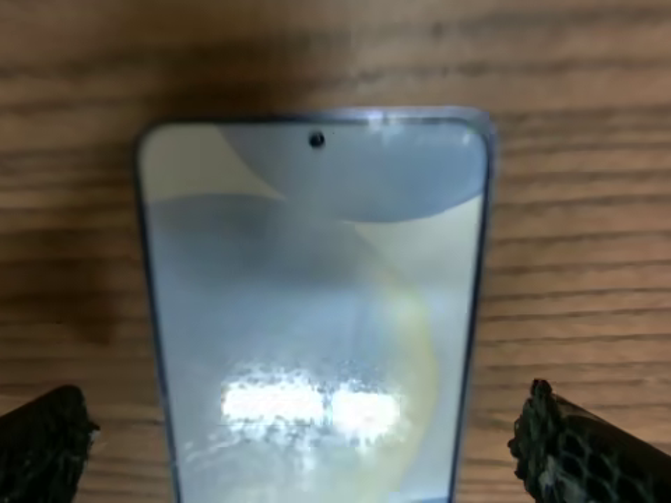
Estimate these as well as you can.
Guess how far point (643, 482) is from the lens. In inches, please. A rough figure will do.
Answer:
3 in
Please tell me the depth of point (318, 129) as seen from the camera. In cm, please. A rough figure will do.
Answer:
9 cm
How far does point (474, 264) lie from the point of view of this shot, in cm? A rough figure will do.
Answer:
10 cm
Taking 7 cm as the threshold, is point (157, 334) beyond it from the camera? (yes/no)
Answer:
Yes
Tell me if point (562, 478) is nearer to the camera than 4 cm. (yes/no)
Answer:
No
